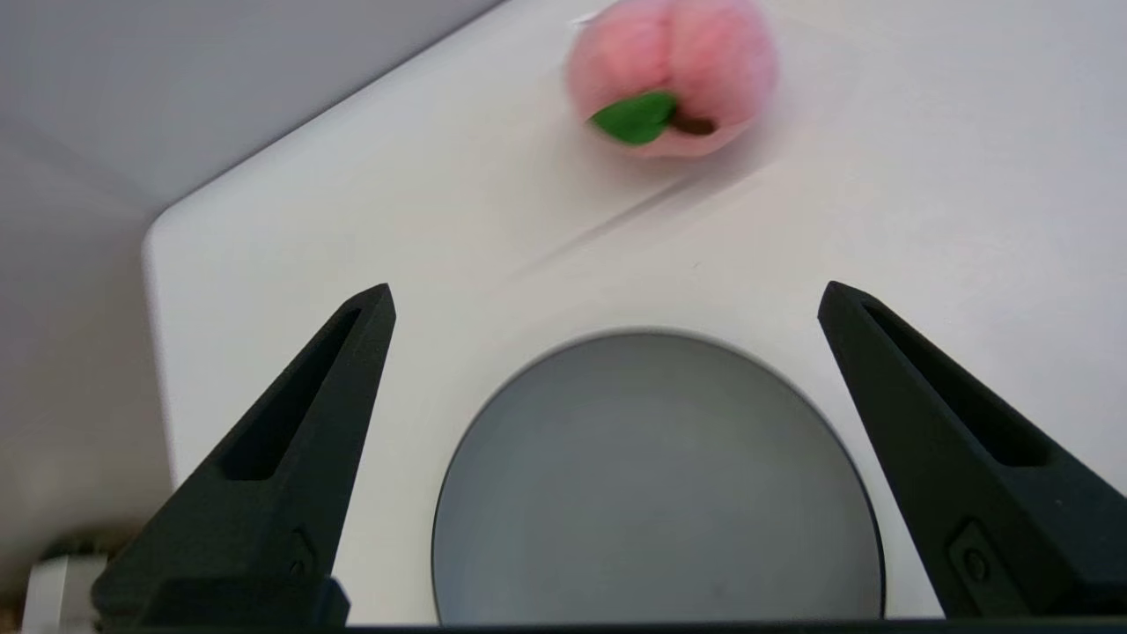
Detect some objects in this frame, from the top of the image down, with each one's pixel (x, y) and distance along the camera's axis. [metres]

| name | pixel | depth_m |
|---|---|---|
| pink peach toy | [657, 77] | 0.292 |
| gray round plate | [640, 477] | 0.305 |

